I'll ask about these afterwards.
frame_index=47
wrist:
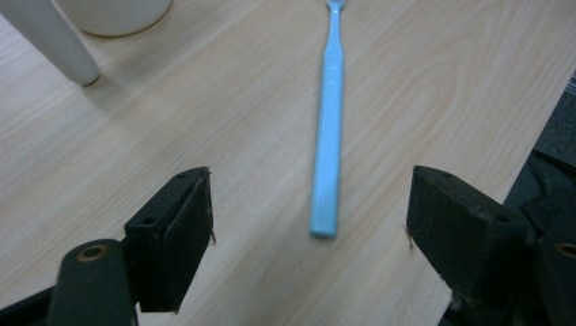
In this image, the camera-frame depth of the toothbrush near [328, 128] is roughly 158 millimeters.
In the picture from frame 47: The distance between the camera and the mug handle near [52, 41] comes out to 139 millimeters.
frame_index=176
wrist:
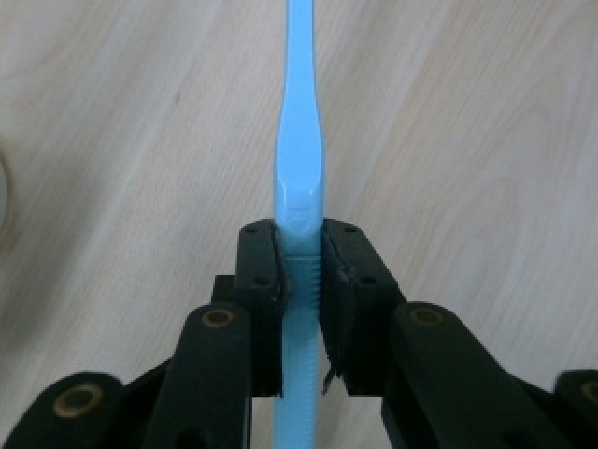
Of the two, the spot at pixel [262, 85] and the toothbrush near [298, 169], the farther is the spot at pixel [262, 85].
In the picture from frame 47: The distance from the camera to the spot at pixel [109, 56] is 183 millimeters.
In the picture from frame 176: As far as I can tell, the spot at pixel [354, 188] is 157 millimeters from the camera.
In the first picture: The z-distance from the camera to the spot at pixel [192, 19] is 198 millimeters.
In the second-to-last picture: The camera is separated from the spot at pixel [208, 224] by 95 millimeters.
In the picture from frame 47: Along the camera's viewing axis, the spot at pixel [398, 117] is 169 millimeters out.
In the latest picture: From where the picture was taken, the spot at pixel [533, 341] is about 157 millimeters away.
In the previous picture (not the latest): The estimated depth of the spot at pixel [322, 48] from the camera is 190 millimeters.
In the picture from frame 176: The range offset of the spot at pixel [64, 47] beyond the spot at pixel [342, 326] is 77 millimeters.
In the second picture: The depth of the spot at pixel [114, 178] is 153 millimeters.
